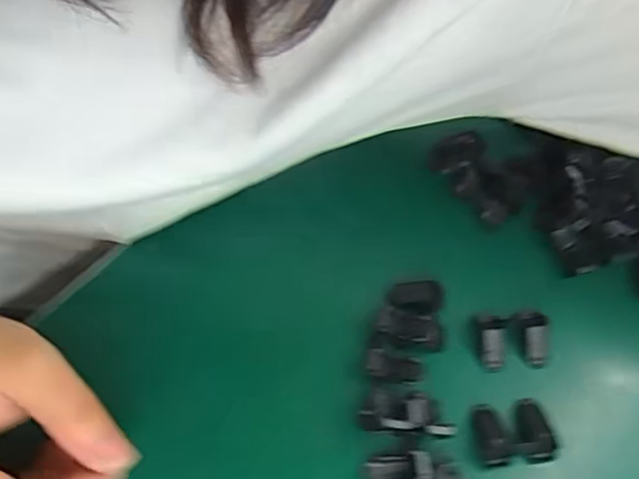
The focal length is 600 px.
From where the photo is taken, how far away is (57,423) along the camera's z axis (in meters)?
0.23

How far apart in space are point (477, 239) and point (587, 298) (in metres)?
0.07

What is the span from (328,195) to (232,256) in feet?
0.23

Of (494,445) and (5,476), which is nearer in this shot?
(5,476)

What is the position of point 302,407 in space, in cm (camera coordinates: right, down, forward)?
(-1.0, 9.9, 35.3)

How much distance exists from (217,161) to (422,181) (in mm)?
157

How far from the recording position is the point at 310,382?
1.167 ft

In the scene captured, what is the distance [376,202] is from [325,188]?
33 mm

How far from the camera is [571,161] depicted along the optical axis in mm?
348

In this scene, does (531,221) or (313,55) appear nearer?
(313,55)

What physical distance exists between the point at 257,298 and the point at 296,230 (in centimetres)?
4.8

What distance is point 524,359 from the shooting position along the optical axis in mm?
314

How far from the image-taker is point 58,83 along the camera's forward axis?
247 mm

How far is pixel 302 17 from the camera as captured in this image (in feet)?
0.75

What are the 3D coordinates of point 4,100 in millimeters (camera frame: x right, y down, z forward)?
(-130, -57, 247)

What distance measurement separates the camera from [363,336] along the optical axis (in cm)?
35.6

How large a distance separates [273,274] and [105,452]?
15.7 centimetres

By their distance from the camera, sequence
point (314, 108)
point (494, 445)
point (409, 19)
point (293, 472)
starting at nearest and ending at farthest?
point (409, 19), point (314, 108), point (494, 445), point (293, 472)

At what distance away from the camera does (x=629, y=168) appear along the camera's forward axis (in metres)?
0.35

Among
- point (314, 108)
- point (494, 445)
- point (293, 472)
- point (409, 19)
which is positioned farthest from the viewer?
point (293, 472)

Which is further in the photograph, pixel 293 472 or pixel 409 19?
pixel 293 472

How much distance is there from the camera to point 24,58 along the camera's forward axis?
24.2 centimetres

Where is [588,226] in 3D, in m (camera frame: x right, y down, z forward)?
(0.151, -0.007, 0.342)
